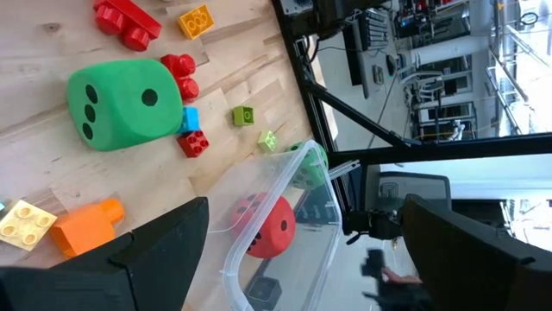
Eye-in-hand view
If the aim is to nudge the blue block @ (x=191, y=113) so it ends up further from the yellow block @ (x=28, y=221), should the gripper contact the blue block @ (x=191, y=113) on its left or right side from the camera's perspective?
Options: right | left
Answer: left
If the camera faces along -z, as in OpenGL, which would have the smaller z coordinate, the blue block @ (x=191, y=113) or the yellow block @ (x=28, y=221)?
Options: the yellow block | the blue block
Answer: the blue block
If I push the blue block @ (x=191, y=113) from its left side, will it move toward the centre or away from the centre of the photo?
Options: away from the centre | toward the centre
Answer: toward the centre
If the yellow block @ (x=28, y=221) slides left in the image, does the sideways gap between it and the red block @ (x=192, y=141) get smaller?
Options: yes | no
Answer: no
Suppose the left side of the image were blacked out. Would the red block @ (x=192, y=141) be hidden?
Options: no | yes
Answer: yes
